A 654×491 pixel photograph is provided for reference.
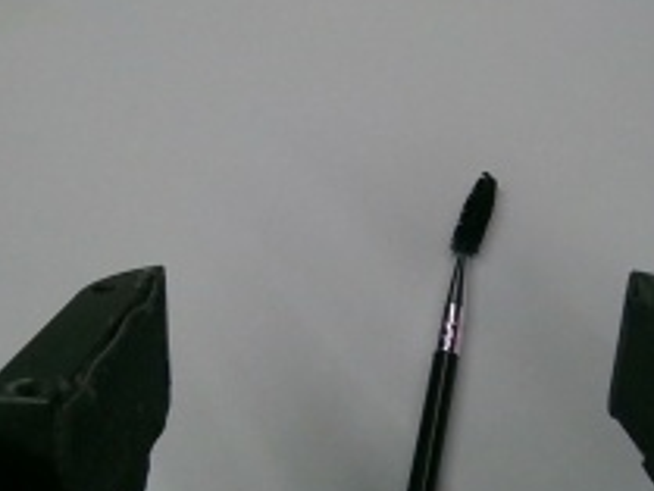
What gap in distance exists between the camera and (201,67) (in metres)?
0.229

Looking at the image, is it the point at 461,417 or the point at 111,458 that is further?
the point at 461,417

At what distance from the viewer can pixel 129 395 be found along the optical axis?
8.2 centimetres

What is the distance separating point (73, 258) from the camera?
187 mm

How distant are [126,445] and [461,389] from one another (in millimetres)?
90

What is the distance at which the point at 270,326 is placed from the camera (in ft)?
0.548

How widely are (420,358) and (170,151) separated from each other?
10.1 centimetres

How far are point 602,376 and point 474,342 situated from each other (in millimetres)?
29

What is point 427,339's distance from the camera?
0.526ft

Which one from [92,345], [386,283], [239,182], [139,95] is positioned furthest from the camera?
[139,95]

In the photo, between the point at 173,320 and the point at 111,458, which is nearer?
the point at 111,458

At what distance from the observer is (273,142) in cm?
20.5

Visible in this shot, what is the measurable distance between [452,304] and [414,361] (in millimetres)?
17

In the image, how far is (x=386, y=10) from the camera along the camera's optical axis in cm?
23.6

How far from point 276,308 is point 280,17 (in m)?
0.119

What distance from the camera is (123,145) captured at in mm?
211

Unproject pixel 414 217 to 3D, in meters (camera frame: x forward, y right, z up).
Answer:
(0.182, 0.023, 0.007)

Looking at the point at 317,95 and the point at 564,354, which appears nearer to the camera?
the point at 564,354

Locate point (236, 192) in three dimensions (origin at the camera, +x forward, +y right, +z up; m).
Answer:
(0.195, -0.026, 0.015)

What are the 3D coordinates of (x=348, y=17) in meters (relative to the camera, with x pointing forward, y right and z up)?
(0.236, 0.008, 0.079)

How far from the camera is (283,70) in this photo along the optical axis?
0.223m

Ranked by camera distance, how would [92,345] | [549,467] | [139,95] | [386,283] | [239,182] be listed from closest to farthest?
[92,345] < [549,467] < [386,283] < [239,182] < [139,95]

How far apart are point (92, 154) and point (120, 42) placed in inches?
2.16
